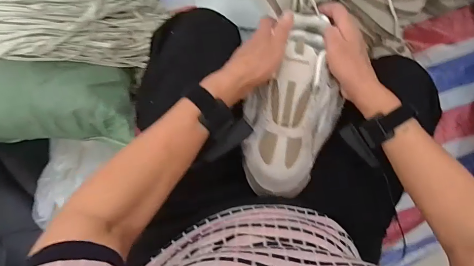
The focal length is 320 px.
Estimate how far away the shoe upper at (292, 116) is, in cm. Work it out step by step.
Edge pixels: (329, 22), (252, 188)
True size ≈ 26.0 cm
Apparent size = √((329 − 252)² + (188 − 22)²) = 183 px
Depth = focal length × true size ÷ apparent size = 320 × 26.0 ÷ 183 = 45.5 cm
